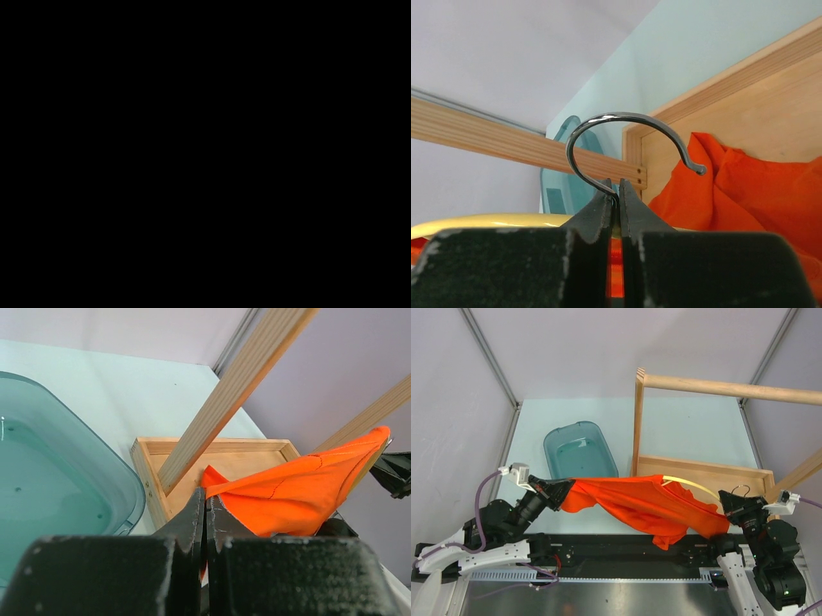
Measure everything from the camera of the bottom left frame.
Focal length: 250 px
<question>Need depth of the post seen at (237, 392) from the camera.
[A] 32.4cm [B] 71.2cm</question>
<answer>[A] 32.4cm</answer>
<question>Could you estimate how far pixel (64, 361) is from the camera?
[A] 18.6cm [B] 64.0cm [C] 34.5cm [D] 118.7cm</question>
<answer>[B] 64.0cm</answer>
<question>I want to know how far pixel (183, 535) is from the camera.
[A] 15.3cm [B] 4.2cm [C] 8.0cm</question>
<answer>[C] 8.0cm</answer>
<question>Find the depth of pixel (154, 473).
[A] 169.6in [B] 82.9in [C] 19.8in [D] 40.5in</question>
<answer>[C] 19.8in</answer>
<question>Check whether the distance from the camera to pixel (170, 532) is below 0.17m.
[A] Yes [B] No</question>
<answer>[A] Yes</answer>
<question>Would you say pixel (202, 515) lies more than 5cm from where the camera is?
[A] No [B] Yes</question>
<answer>[B] Yes</answer>
